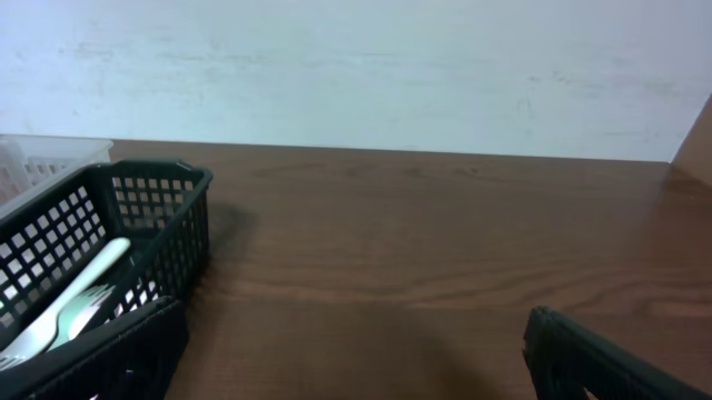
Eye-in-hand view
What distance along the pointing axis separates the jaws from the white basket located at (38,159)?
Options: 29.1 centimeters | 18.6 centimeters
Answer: 29.1 centimeters
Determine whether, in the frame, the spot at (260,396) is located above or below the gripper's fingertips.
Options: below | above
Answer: below
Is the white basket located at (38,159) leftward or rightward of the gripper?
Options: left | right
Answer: left
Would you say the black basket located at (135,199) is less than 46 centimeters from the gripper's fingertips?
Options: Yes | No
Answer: Yes
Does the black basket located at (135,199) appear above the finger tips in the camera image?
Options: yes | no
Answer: yes
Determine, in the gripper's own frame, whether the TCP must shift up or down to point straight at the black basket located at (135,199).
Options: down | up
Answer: down
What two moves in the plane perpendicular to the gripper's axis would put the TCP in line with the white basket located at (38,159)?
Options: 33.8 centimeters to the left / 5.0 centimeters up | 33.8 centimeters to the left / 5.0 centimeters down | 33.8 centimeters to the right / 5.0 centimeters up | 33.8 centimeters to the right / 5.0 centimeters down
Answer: 33.8 centimeters to the left / 5.0 centimeters down
